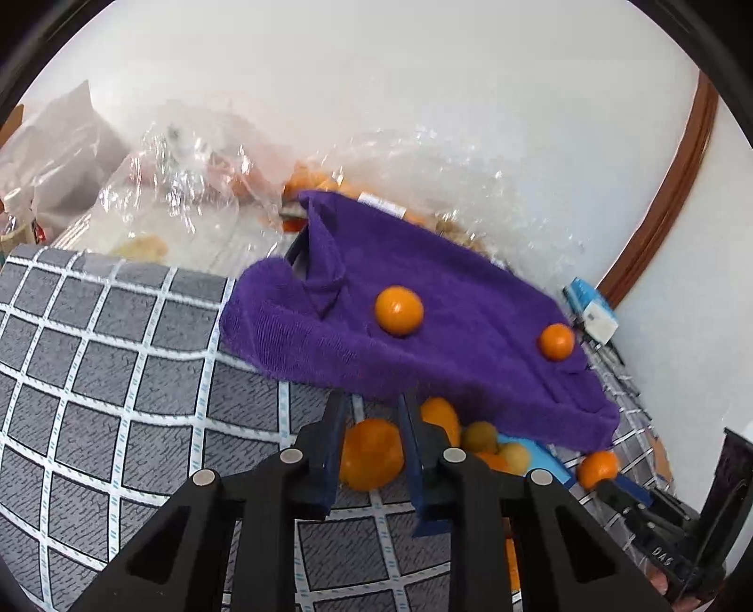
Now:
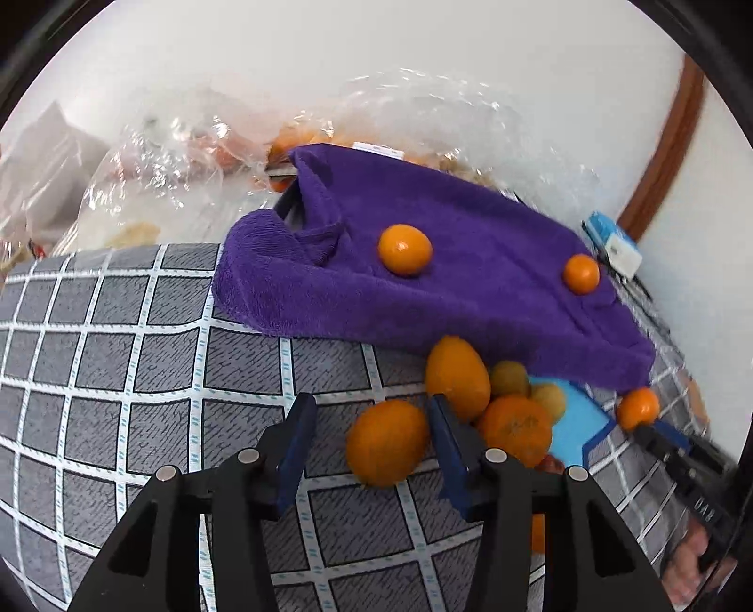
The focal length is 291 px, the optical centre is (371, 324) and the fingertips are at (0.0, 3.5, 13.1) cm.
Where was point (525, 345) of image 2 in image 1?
[498, 407]
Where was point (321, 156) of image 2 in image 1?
[330, 205]
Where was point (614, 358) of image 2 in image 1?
[579, 421]
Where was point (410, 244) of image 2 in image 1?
[405, 306]
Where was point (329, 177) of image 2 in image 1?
[335, 228]
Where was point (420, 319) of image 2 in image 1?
[409, 380]
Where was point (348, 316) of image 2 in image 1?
[346, 370]
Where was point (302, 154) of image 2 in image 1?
[314, 202]
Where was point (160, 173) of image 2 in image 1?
[177, 192]
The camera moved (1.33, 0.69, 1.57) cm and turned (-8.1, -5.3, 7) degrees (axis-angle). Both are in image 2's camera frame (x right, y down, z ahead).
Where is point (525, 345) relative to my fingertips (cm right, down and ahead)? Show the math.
In image 1: (498, 407)
Lens distortion: too large to triangulate
Depth ≈ 14.8 cm
Right of the camera ≈ 8.7 cm
Down from the camera ≈ 1.2 cm
Offset = (right, down, depth) − fingertips = (8.7, 1.2, 14.8) − (0.0, 3.5, 13.1) = (8.7, -2.3, 1.7) cm
Would the fingertips close on that exact spot? no
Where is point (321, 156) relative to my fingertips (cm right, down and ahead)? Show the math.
In image 1: (330, 205)
Lens distortion: too large to triangulate
Depth ≈ 23.3 cm
Right of the camera ≈ -4.6 cm
Down from the camera ≈ -15.6 cm
Offset = (right, down, depth) − fingertips = (-4.6, -15.6, 23.3) − (0.0, 3.5, 13.1) = (-4.6, -19.1, 10.2) cm
Would the fingertips close on that exact spot? no
